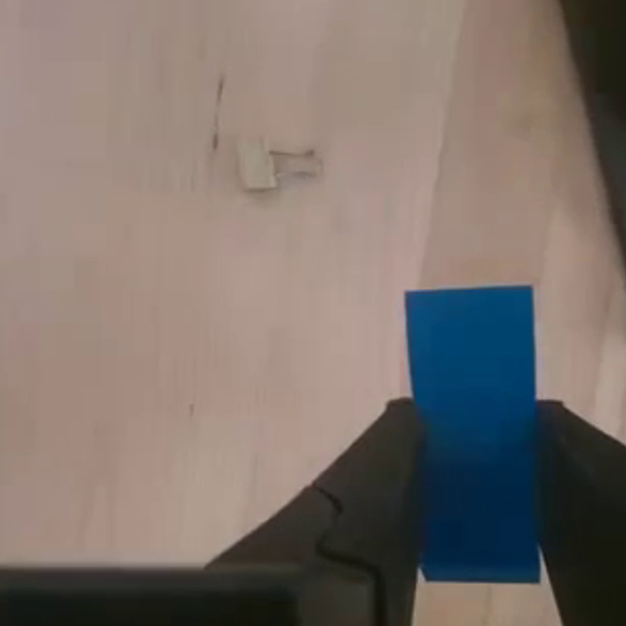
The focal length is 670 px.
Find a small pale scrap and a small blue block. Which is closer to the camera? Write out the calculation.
Small pale scrap: pixel (266, 166), depth ≈ 20.5 cm
Small blue block: pixel (470, 323), depth ≈ 10.1 cm
Comparison: 10.1 < 20.5
Answer: small blue block
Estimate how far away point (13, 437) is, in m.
0.18
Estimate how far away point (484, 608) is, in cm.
24.6
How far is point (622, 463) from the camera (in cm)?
8.0
